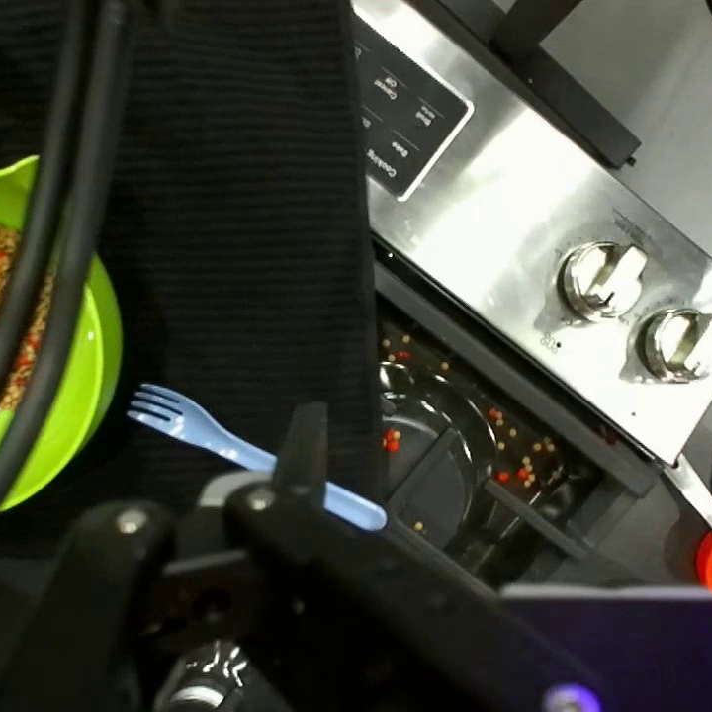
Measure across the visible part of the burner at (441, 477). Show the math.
True span ~ 12.0 cm
Edge pixels: (436, 374), (445, 544)
Apparent span = sqrt((445 - 436)**2 + (544 - 374)**2) = 170 px
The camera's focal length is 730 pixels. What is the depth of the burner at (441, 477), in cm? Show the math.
Distance = focal length * true span / apparent span = 730 * 12.0 / 170 = 51.5 cm
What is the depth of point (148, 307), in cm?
44.1
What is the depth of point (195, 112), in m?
0.42
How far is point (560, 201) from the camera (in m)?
0.49
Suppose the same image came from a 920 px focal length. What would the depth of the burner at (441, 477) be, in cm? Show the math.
Distance = focal length * true span / apparent span = 920 * 12.0 / 170 = 64.9 cm
